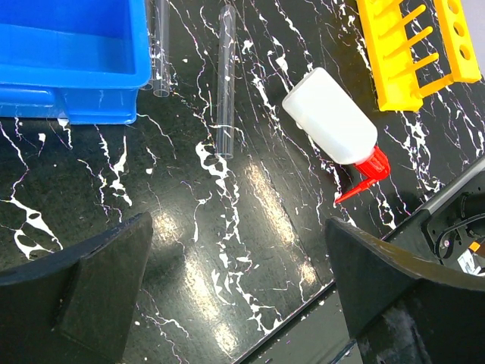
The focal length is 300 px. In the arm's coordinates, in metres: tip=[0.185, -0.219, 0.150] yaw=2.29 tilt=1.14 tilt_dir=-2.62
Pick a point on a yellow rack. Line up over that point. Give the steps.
Yellow rack: at (399, 92)
Going straight down, the gripper lands at: (179, 236)
Gap right in the picture ≈ 0.296 m
Gap up in the picture ≈ 0.211 m
Picture right, in the arm's axes = (cos(yaw), sin(yaw)) = (cos(2.29), sin(2.29)) = (-0.659, 0.752)
Picture up, in the arm's axes = (-sin(yaw), cos(yaw)) = (-0.752, -0.659)
Move = gap right × picture right + gap up × picture up = 0.296 × (-0.659, 0.752) + 0.211 × (-0.752, -0.659) = (-0.354, 0.084) m
Target = tip + move = (0.185, -0.219) + (-0.354, 0.084) = (-0.169, -0.135) m
Length of the move = √((-0.354)² + 0.084²) = 0.364 m
Already lined up (within 0.02 m)? 0.364 ≥ 0.02, so no
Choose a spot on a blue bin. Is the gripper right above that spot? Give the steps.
Blue bin: at (74, 56)
Going straight down, the gripper lands at: (179, 236)
Gap right in the picture ≈ -0.106 m
Gap up in the picture ≈ 0.155 m
Picture right, in the arm's axes = (cos(yaw), sin(yaw)) = (cos(2.29), sin(2.29)) = (-0.659, 0.752)
Picture up, in the arm's axes = (-sin(yaw), cos(yaw)) = (-0.752, -0.659)
Move = gap right × picture right + gap up × picture up = -0.106 × (-0.659, 0.752) + 0.155 × (-0.752, -0.659) = (-0.047, -0.182) m
Target = tip + move = (0.185, -0.219) + (-0.047, -0.182) = (0.138, -0.401) m
Length of the move = √((-0.047)² + (-0.182)²) = 0.188 m
Lined up (within 0.02 m)? 0.188 ≥ 0.02, so no
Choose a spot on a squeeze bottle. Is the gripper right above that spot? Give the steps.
Squeeze bottle: at (322, 109)
Going straight down, the gripper lands at: (179, 236)
Gap right in the picture ≈ 0.130 m
Gap up in the picture ≈ 0.133 m
Picture right, in the arm's axes = (cos(yaw), sin(yaw)) = (cos(2.29), sin(2.29)) = (-0.659, 0.752)
Picture up, in the arm's axes = (-sin(yaw), cos(yaw)) = (-0.752, -0.659)
Move = gap right × picture right + gap up × picture up = 0.130 × (-0.659, 0.752) + 0.133 × (-0.752, -0.659) = (-0.186, 0.010) m
Target = tip + move = (0.185, -0.219) + (-0.186, 0.010) = (-0.001, -0.209) m
Length of the move = √((-0.186)² + 0.010²) = 0.186 m
Lined up (within 0.02 m)? 0.186 ≥ 0.02, so no
